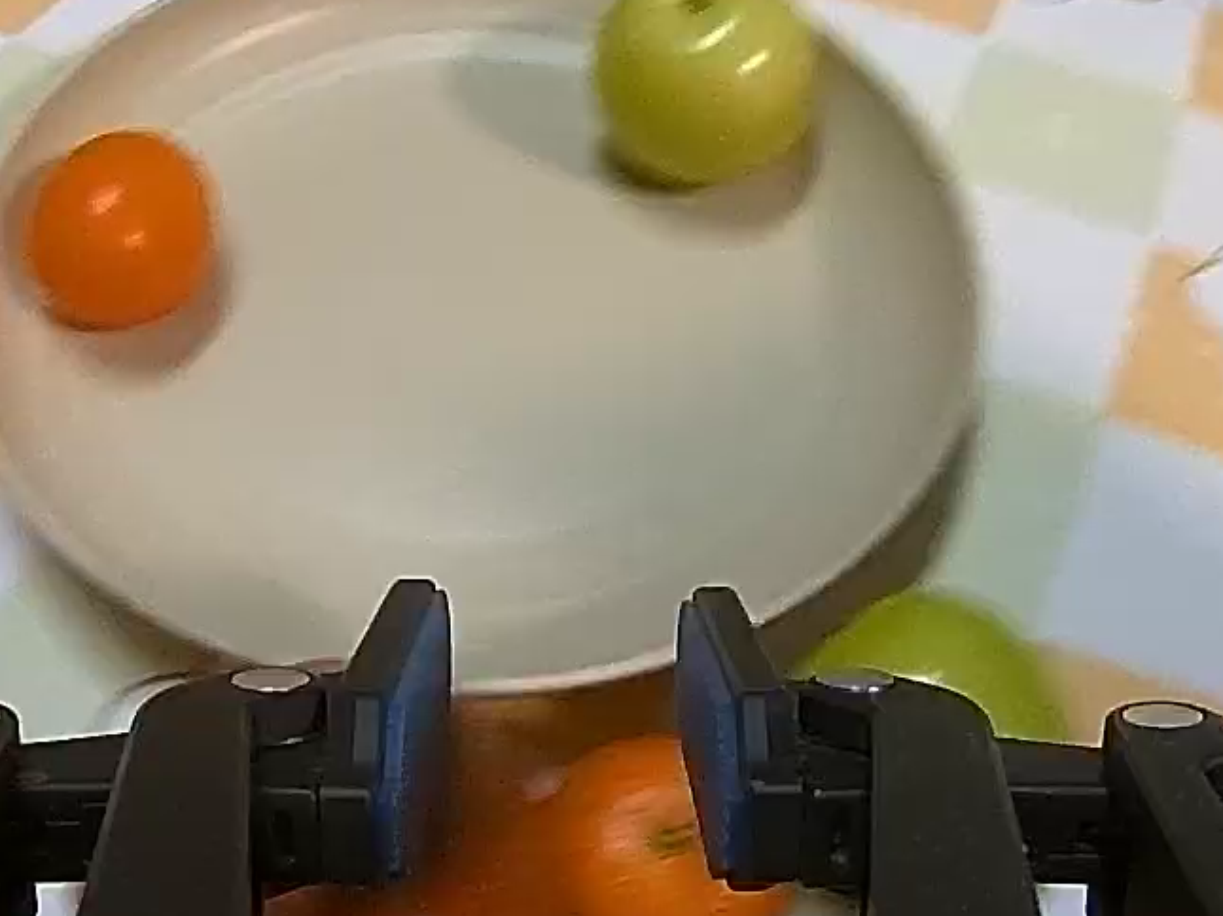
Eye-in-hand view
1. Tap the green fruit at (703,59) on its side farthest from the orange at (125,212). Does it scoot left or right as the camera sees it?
left
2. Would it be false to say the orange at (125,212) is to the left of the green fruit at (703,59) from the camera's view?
no
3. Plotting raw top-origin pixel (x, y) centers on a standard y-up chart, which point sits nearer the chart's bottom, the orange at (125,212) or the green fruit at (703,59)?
the green fruit
